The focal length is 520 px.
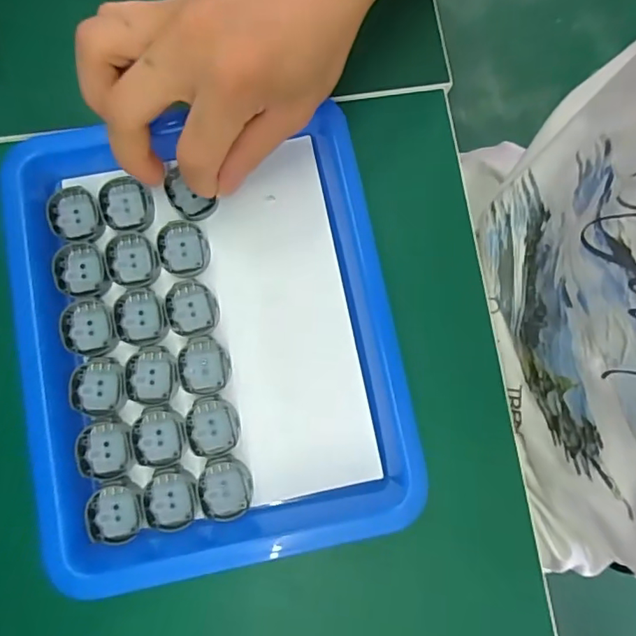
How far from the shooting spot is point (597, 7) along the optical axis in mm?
1090

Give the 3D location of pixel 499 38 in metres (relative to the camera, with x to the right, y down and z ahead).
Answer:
(0.395, -0.611, 1.106)

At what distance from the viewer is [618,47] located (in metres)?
1.131

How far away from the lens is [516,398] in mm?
337

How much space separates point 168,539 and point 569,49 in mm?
1295

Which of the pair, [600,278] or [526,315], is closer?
[600,278]

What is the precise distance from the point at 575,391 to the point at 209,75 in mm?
249

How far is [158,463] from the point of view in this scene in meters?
0.252

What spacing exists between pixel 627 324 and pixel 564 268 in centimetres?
4.8

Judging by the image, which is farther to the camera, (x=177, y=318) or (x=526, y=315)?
(x=526, y=315)

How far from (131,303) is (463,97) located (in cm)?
100.8

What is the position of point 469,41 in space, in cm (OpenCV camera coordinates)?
(32.7, -60.1, 109.6)

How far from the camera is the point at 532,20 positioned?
3.583 ft

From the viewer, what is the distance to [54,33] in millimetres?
634

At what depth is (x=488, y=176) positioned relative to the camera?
38.4cm

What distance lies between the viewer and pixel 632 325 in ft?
0.844

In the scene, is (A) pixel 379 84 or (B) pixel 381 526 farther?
(A) pixel 379 84

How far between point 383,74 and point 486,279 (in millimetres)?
151

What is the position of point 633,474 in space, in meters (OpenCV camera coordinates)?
(0.154, 0.076, 0.269)

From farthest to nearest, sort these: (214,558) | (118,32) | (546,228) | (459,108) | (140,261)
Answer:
(459,108) → (546,228) → (140,261) → (214,558) → (118,32)

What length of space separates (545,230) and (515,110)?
891mm

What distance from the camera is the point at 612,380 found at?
0.273 meters

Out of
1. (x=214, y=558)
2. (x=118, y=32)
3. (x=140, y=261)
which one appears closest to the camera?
(x=118, y=32)
